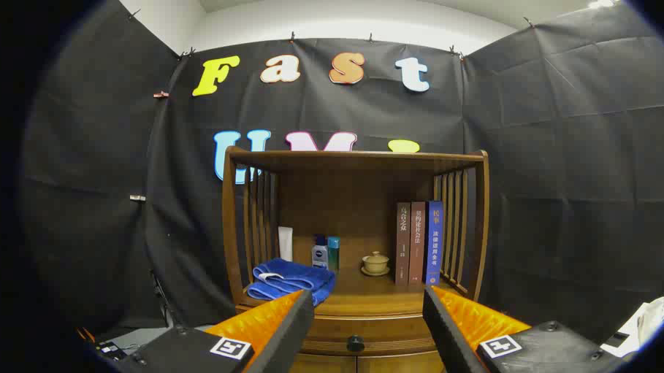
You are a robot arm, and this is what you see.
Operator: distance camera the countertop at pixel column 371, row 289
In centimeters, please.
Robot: 58.5 centimeters
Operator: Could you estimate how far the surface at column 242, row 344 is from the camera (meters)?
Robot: 0.067 meters
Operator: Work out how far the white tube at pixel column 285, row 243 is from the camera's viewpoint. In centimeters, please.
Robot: 73.7 centimeters
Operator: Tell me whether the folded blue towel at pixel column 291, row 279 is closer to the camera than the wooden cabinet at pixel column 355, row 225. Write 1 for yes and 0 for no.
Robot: 1
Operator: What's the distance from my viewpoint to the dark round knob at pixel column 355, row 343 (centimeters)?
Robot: 40.5 centimeters
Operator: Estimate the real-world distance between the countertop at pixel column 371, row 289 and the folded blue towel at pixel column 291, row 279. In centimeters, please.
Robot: 22.0 centimeters
